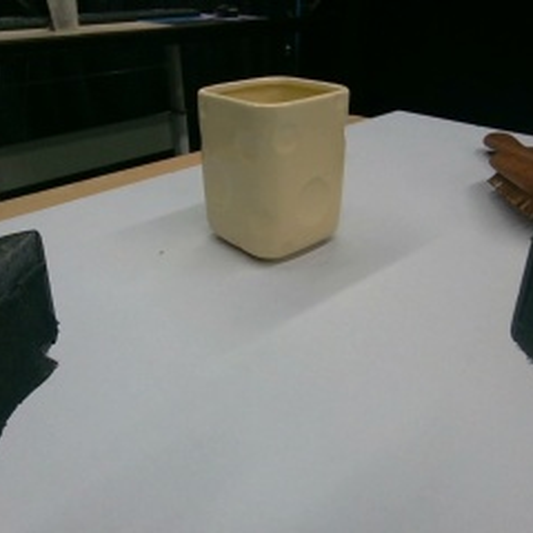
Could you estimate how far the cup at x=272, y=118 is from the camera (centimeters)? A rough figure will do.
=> Somewhere near 29 cm.
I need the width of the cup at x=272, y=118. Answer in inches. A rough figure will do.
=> 4 in, roughly.
